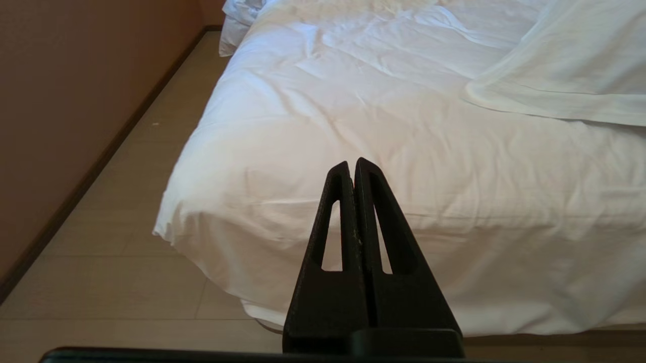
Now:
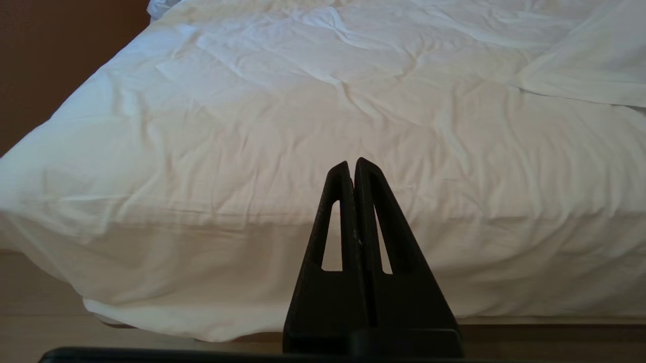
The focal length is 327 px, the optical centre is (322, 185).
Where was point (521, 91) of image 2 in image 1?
out of view
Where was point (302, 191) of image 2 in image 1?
[528, 193]
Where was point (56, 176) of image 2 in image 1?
[257, 178]
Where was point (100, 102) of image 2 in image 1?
[264, 101]
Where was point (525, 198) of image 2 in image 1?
out of view
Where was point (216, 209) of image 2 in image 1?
[441, 212]
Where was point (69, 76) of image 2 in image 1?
[129, 77]
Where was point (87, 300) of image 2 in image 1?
[248, 306]
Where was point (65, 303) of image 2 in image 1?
[165, 307]
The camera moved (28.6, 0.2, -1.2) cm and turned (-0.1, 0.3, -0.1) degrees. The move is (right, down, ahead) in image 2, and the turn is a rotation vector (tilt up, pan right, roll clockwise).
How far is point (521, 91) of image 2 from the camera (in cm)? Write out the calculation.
Same point in image 1: out of view, so can't triangulate
Estimated depth ≈ 55.6 cm
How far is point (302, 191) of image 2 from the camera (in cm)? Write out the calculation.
Same point in image 1: (528, 193)
Lens distortion: small
Corrected for the turn = (528, 193) rotated by (0.1, -0.3, 0.1) degrees = (526, 193)
Parallax in x = 526 - 302 = 224 px
Pixels from centre = 526 - 322 = 204 px
Depth = (focal length * move right - pixels from centre * move ahead) / parallax = (327 * 28.6 - 204 * (-1.2)) / 224 = (9352.2 - (-244.8)) / 224 = 9597 / 224 = 42.8 cm
